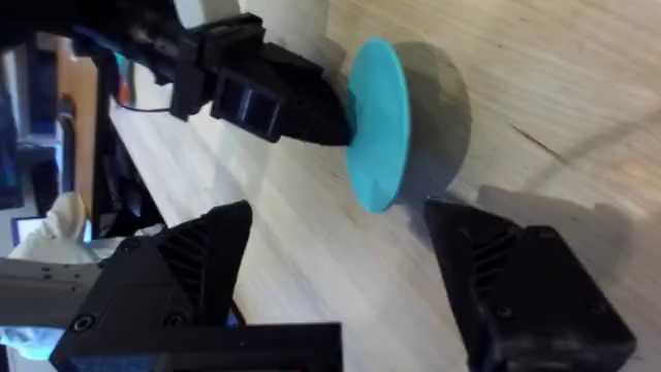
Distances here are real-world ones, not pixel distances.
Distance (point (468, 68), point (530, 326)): 17.0 cm
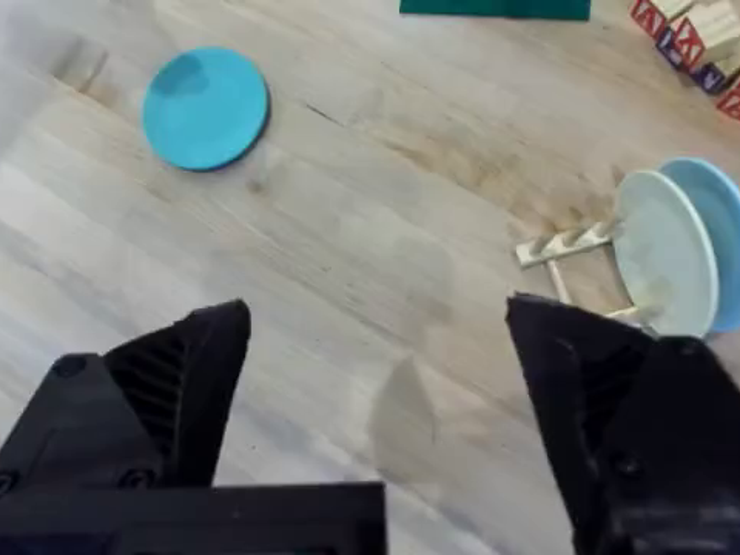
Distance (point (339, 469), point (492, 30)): 38.1 cm
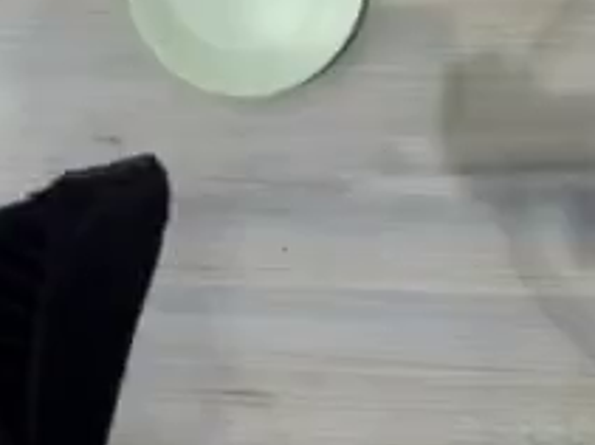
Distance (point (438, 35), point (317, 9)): 5.7 cm
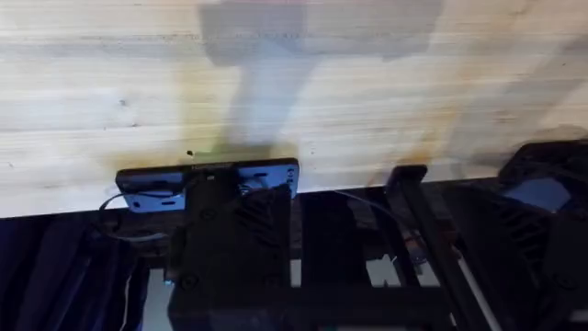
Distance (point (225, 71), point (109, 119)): 12.0 cm
